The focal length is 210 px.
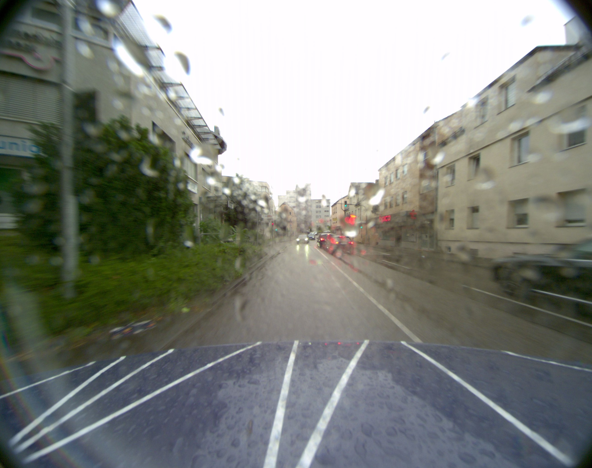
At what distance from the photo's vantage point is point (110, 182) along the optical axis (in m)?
4.26

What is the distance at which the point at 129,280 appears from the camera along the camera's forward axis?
3.86 meters

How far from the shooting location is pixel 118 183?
4401mm

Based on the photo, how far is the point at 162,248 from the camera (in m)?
5.27

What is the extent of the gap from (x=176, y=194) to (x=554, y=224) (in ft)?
44.8

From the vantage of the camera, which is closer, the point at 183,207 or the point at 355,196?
the point at 183,207

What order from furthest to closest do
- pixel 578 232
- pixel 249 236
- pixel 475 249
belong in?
1. pixel 249 236
2. pixel 475 249
3. pixel 578 232

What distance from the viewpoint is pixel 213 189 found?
64.5ft

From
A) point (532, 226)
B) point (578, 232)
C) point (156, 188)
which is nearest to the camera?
point (156, 188)

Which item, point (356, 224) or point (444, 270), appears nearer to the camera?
point (444, 270)

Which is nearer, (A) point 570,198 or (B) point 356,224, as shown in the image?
(A) point 570,198

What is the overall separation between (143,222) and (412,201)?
20.2m

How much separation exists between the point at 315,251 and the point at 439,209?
32.6ft

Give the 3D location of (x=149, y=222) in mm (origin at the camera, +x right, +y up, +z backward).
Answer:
(-3589, 349, -5033)

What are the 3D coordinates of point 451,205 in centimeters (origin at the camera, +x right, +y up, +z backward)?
(1026, 204, -1381)

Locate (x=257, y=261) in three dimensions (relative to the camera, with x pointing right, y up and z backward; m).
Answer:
(-2.16, -1.37, -11.38)

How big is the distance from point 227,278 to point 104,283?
3.18 metres

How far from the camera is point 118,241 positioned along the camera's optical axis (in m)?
4.42

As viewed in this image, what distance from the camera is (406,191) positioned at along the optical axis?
787 inches

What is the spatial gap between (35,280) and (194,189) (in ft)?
37.1

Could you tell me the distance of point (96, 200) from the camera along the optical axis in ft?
14.3

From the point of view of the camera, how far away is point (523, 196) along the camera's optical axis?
30.5 feet

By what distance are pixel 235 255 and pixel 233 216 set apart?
20957 mm
